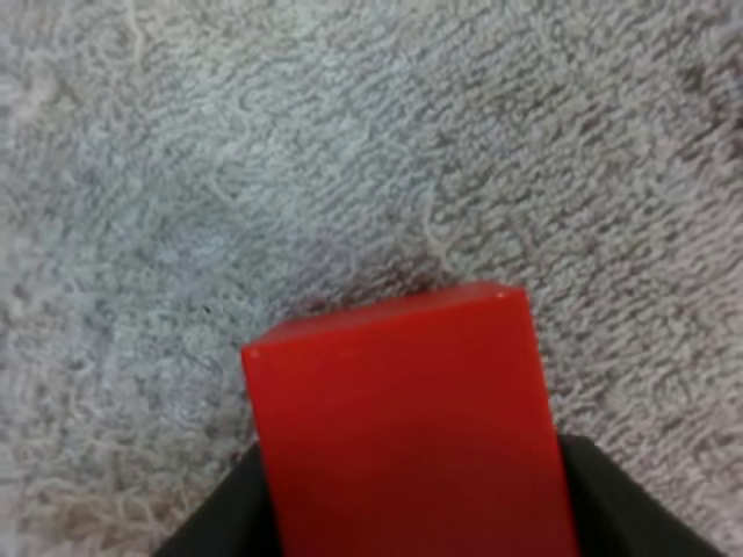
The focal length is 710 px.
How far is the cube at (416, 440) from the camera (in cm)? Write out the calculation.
True size ≈ 3.8 cm
Edge pixels: (266, 471), (551, 414)
Size in the image = sqrt((551 - 266)^2 + (471 - 414)^2) = 291 px
Distance from the camera = focal length * true size / size in the image = 710 * 3.8 / 291 = 9.3 cm
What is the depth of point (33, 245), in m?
0.123
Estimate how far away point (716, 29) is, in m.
0.122
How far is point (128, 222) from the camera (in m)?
0.123
